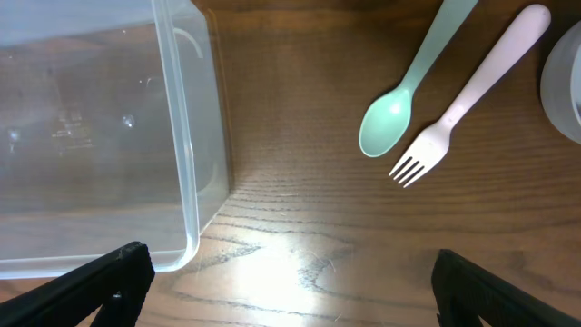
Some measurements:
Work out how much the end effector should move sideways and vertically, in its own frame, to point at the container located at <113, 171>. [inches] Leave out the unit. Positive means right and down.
[-6.4, 1.9]
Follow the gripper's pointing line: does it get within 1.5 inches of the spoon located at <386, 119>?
Nope
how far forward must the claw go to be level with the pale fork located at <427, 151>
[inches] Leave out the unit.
5.5
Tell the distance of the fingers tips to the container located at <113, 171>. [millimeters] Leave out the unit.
240
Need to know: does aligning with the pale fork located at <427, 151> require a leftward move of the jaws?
Nope
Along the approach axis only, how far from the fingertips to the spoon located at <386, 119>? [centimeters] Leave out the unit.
15.2
